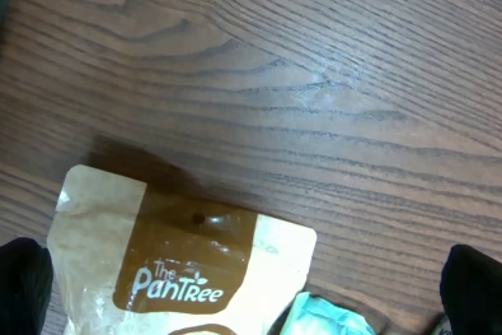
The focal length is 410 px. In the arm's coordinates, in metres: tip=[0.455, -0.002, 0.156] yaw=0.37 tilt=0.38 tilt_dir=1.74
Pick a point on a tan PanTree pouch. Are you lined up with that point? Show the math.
Tan PanTree pouch: pixel (182, 268)
Where the gripper would land: (219, 150)
Error right in the image ≈ -0.021 m
Error up in the image ≈ -0.059 m
Image right, in the arm's axes = (cos(yaw), sin(yaw)) = (cos(0.37), sin(0.37)) = (0.932, 0.362)
Image up, in the arm's axes = (-sin(yaw), cos(yaw)) = (-0.362, 0.932)
Move = error right × image right + error up × image up = -0.021 × (0.932, 0.362) + (-0.059) × (-0.362, 0.932) = (0.002, -0.063) m
Goal = tip + move = (0.455, -0.002) + (0.002, -0.063) = (0.457, -0.065) m
Length of the move = √(0.002² + (-0.063)²) = 0.063 m
Lined up (within 0.02 m)? 0.063 ≥ 0.02, so no
